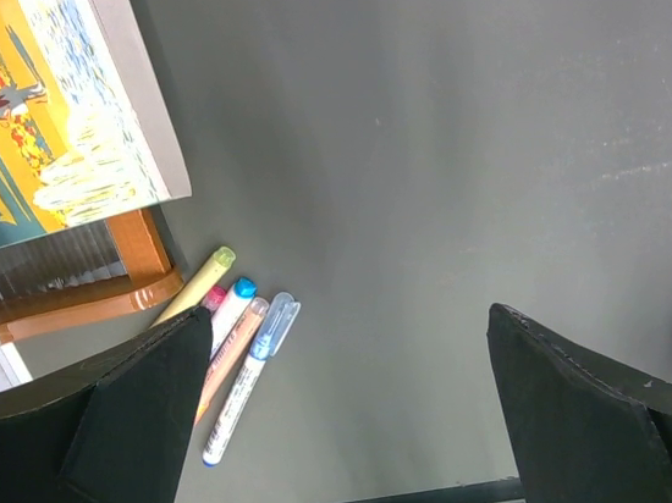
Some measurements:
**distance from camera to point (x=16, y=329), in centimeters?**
24.4 cm

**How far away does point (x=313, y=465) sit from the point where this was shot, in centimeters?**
31.3 cm

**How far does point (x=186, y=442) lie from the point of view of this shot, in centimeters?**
12.8 cm

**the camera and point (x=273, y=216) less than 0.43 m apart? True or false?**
True

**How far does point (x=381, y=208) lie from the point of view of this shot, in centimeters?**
25.1 cm

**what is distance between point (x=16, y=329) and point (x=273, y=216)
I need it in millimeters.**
143 mm

